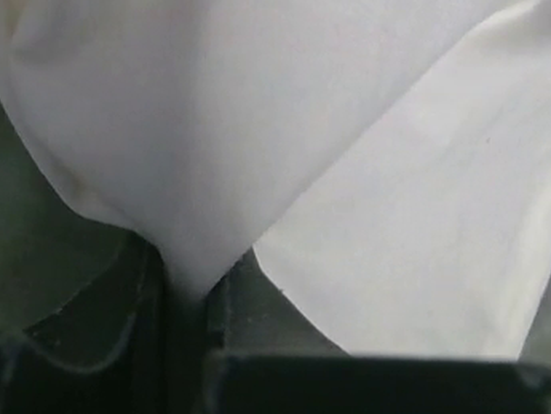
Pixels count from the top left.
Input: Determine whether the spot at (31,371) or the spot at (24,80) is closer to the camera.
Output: It looks like the spot at (31,371) is nearer.
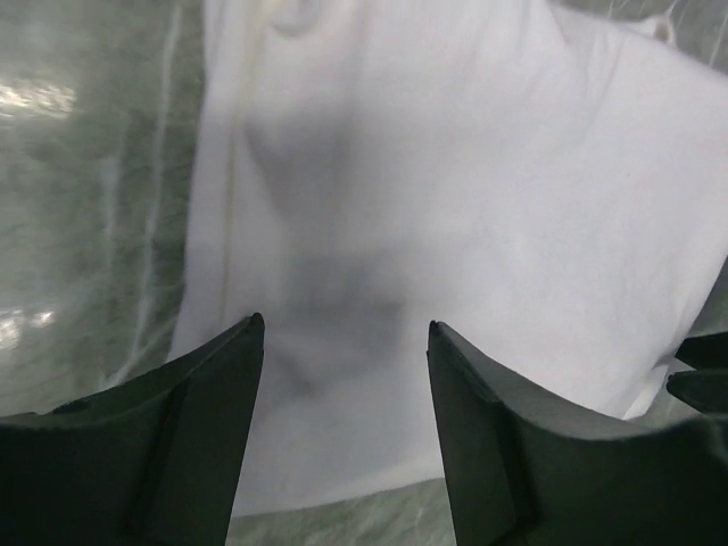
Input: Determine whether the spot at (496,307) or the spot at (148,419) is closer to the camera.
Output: It looks like the spot at (148,419) is nearer.
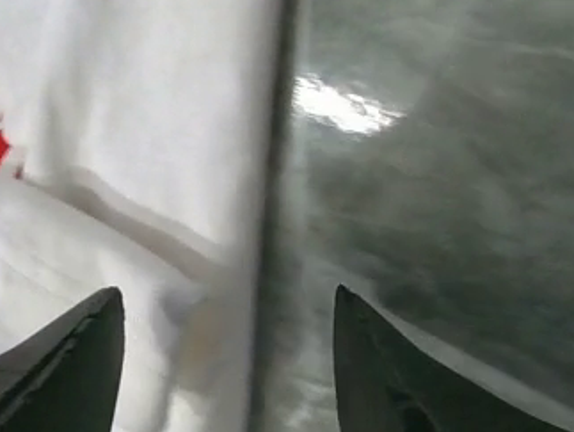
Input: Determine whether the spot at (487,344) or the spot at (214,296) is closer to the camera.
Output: It looks like the spot at (487,344) is nearer.
